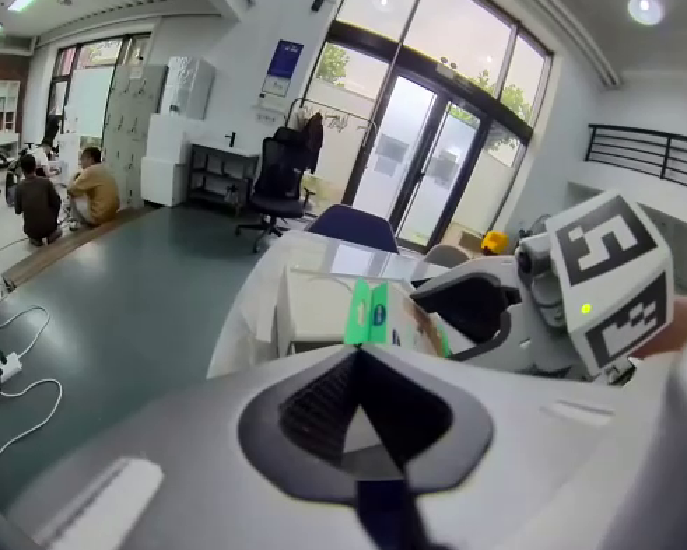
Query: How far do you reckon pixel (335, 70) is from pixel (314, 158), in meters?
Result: About 1.15 m.
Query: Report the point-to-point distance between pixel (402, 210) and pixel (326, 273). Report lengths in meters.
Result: About 2.69 m.
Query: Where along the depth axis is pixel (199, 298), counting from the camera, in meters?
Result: About 1.19 m.
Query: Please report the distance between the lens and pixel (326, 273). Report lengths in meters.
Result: About 0.36 m.
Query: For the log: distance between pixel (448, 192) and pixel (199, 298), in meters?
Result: About 3.10 m.
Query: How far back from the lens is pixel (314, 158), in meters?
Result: About 2.21 m.
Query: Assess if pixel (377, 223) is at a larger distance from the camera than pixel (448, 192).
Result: No.
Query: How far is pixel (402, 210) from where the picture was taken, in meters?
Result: About 2.75 m.
